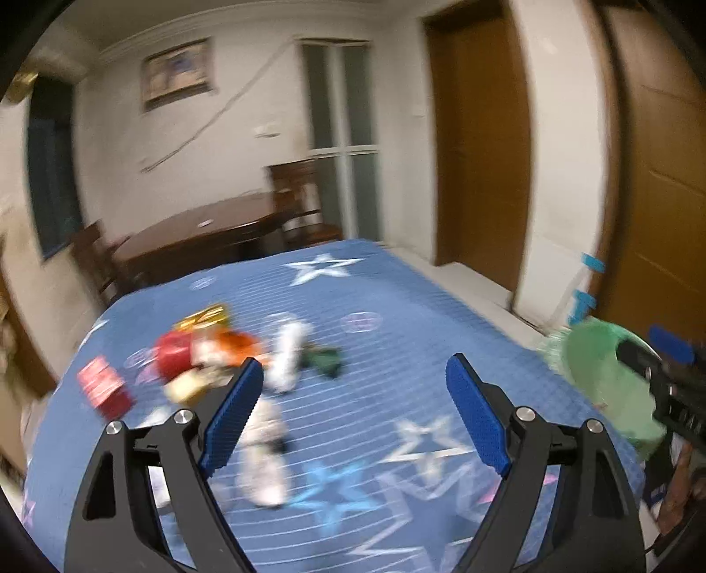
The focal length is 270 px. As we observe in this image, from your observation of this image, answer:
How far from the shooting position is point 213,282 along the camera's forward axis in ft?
1.82

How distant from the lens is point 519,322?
1465 mm

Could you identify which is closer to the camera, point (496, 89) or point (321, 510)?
point (321, 510)

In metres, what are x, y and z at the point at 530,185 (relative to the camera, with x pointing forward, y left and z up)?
(1.179, -0.958, 0.586)

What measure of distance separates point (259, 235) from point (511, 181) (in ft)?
5.20

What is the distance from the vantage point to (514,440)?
0.196ft

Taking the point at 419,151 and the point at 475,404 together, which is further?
the point at 419,151

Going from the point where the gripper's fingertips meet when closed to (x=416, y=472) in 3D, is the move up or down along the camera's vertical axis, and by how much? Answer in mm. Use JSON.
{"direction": "down", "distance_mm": 116}

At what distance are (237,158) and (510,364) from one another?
2250 mm

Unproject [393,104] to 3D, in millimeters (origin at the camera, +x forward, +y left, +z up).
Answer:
(2072, -353, 1757)

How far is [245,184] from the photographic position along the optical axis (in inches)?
76.90

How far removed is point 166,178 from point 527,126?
8.298 ft

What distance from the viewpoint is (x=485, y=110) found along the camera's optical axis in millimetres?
1438

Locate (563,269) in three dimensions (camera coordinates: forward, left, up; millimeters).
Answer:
(1118, -1093, 121)

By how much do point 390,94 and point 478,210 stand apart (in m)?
1.39

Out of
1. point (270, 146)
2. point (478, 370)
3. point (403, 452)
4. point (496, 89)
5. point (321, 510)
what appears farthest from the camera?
point (270, 146)

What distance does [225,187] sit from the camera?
1.90m

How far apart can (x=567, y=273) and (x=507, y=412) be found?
1.48 metres

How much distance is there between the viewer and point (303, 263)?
23.43 inches

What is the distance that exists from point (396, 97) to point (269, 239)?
1738mm

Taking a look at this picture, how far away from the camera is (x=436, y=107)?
1.64 meters

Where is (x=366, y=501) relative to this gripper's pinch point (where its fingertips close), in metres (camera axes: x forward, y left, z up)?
(0.037, -0.009, -0.131)

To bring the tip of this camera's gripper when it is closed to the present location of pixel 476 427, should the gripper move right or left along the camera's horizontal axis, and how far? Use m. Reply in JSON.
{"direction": "right", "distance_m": 0.041}

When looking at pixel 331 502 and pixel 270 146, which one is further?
pixel 270 146

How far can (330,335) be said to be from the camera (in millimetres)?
367

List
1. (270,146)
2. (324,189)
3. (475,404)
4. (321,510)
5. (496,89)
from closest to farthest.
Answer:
1. (475,404)
2. (321,510)
3. (496,89)
4. (270,146)
5. (324,189)

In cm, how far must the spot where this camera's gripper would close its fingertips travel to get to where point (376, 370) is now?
18.0
